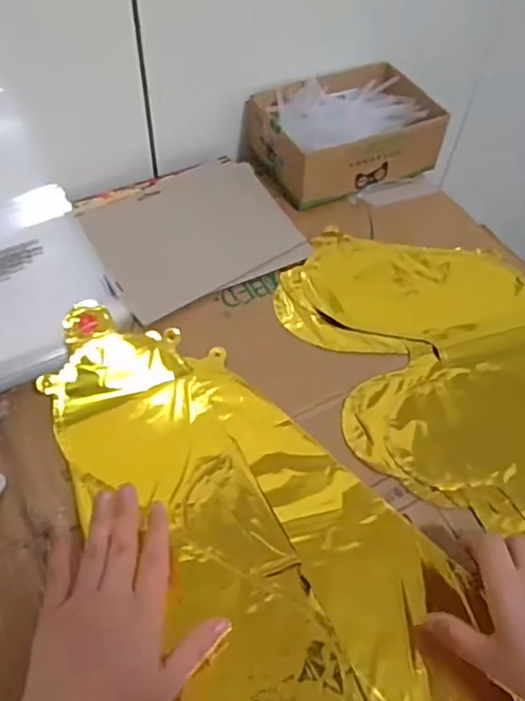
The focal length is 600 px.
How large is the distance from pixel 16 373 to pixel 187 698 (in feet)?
0.986

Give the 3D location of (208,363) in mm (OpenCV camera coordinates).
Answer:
(-48, 11, 522)

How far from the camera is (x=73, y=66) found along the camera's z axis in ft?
1.850

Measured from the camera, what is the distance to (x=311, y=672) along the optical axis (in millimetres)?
392

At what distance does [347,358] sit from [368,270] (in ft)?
0.366

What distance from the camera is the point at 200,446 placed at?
1.558 feet

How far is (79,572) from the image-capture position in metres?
0.375

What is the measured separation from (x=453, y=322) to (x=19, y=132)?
18.05 inches

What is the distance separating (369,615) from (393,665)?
3.3cm

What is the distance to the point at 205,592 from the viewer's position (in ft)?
1.362

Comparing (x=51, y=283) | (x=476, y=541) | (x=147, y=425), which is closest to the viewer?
(x=476, y=541)

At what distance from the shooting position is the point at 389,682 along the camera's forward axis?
395 millimetres

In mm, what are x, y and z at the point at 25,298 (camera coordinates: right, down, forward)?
(-221, -49, 551)

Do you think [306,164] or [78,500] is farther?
[306,164]

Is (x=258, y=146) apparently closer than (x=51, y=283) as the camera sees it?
No

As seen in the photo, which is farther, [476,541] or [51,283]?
[51,283]

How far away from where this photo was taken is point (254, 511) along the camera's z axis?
1.468 feet

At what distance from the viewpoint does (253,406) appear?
1.629 feet

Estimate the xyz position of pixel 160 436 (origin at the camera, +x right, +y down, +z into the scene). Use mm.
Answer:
(-83, 69, 480)

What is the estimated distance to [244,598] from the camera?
1.360ft

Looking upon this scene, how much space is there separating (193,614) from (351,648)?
4.26 inches

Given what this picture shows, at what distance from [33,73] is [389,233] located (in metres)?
0.386

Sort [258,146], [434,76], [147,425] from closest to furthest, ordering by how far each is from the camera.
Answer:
[147,425]
[258,146]
[434,76]
